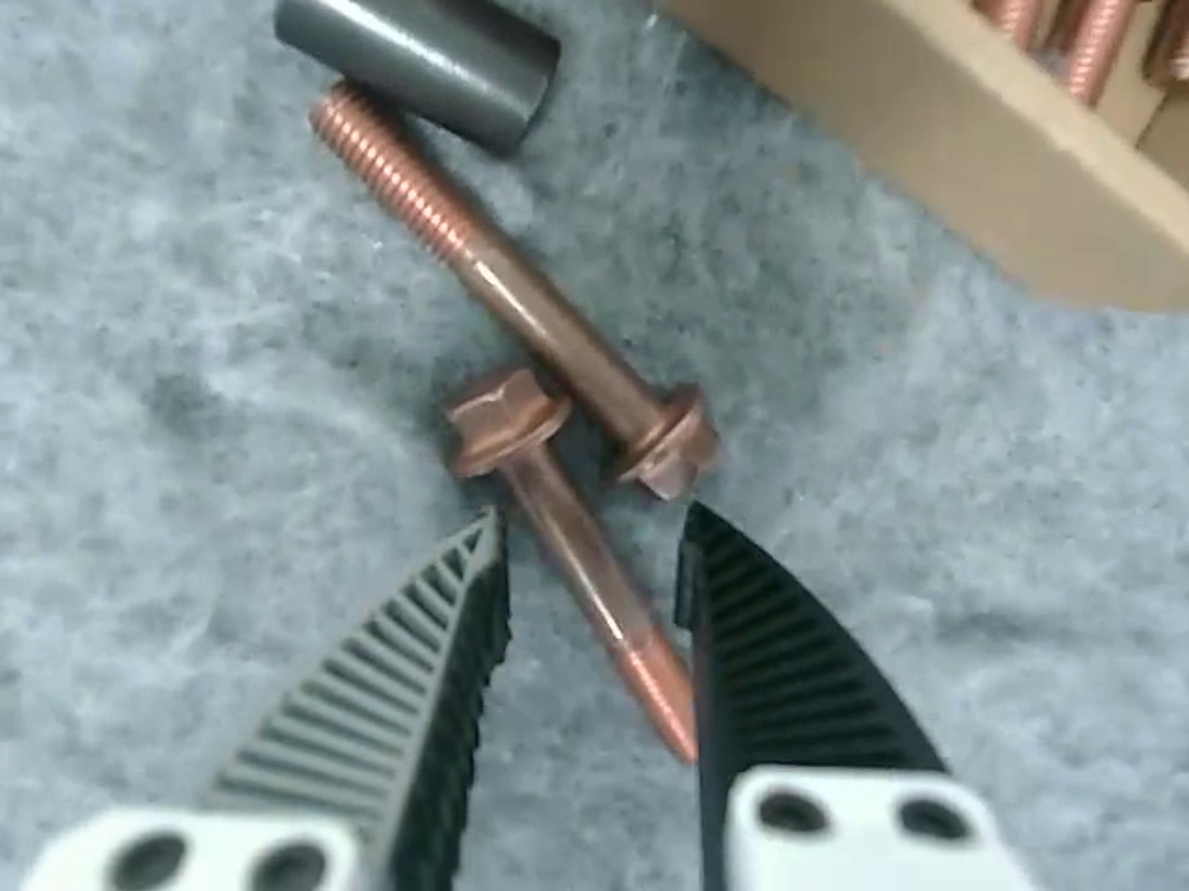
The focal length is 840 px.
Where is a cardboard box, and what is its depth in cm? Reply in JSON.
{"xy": [1046, 184], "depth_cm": 10.6}
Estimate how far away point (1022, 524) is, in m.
0.143
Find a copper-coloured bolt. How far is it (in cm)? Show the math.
Pixel: (671, 440)
Opposite edges: (361, 92), (694, 477)
Size in the image = sqrt((694 - 361)^2 + (477 - 92)^2) = 509 px
Real size ≈ 7.3 cm
Depth = focal length * real size / size in the image = 840 * 7.3 / 509 = 12.0 cm
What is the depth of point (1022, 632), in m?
0.146
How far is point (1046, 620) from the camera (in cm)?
14.6
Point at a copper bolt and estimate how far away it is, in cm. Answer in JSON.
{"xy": [1091, 47], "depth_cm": 12.2}
